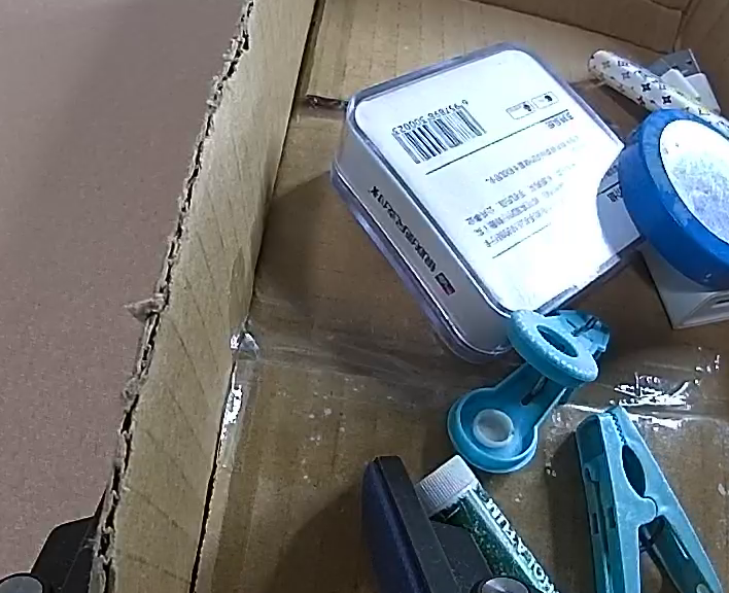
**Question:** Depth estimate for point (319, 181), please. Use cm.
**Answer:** Around 18.0 centimetres.

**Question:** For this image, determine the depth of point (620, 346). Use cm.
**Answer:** 16.7 centimetres, roughly.

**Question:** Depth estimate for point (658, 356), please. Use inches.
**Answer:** 6.6 inches, roughly.

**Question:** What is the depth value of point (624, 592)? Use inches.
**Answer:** Looks like 4.8 inches.

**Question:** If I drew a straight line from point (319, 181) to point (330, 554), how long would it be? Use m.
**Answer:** Roughly 0.103 metres in a straight line.

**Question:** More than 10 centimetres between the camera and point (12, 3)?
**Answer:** yes

